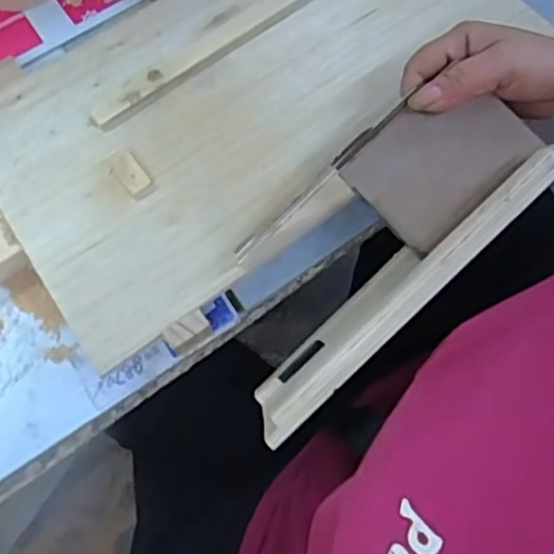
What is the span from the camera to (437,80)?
37.8cm

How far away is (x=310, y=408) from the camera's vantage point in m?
0.38

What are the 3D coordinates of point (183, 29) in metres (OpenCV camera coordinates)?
(-0.069, -0.183, 0.458)

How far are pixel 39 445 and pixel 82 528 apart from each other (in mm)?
688

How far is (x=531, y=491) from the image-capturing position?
0.23 meters

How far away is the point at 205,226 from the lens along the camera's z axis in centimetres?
42.2

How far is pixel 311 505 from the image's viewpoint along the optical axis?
461 millimetres

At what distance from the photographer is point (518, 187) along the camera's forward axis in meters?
0.37

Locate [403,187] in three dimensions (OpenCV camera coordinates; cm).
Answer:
(7.3, -5.6, 39.6)

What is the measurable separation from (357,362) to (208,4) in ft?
0.91

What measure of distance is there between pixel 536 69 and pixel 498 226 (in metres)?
0.09

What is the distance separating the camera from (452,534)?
0.782ft

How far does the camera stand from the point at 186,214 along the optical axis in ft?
1.39

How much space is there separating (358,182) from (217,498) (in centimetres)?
28.7

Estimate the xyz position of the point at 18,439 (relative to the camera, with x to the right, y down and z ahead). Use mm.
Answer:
(-156, 93, 411)

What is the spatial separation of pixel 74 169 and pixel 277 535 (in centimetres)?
27.6

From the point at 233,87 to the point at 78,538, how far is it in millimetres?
811

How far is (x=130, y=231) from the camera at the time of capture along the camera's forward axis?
0.42 m
